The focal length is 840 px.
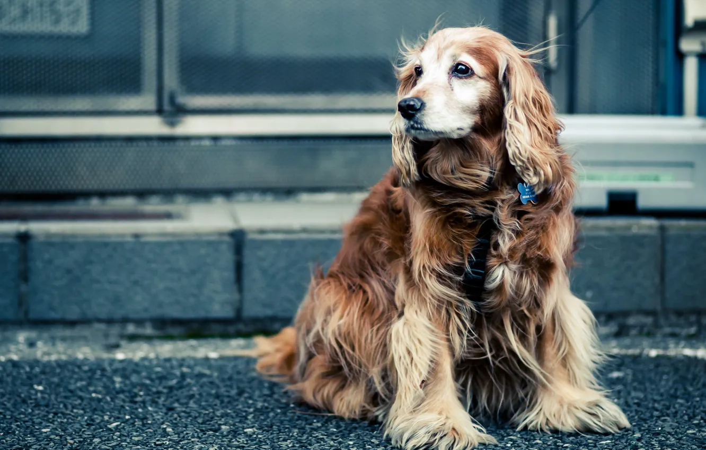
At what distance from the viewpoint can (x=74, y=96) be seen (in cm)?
497

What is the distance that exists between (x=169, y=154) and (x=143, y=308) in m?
1.25

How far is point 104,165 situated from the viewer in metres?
4.91

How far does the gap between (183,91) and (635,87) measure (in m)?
2.68

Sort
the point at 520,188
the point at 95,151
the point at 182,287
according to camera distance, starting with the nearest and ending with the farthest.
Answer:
1. the point at 520,188
2. the point at 182,287
3. the point at 95,151

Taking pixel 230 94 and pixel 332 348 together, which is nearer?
pixel 332 348

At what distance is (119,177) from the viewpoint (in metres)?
4.93

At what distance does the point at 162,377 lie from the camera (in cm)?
342

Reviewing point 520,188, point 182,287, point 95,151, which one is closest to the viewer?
point 520,188

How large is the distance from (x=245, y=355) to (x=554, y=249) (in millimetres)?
1688

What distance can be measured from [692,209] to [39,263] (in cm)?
317

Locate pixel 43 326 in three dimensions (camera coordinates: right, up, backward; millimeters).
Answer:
(-1479, -487, -3994)

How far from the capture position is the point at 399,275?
271cm

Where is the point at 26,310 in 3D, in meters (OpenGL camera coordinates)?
(-1.55, -0.41, -3.96)

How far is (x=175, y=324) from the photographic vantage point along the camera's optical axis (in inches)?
160

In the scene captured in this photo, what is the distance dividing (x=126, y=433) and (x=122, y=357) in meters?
1.01

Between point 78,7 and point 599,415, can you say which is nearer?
point 599,415

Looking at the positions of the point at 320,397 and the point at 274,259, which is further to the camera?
the point at 274,259

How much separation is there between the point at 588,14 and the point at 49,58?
124 inches

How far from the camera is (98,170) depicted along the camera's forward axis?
16.1 feet

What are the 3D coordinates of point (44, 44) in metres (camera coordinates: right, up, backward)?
(-1.82, 1.07, -4.95)

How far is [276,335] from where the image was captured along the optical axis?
371 cm

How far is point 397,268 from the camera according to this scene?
2736mm
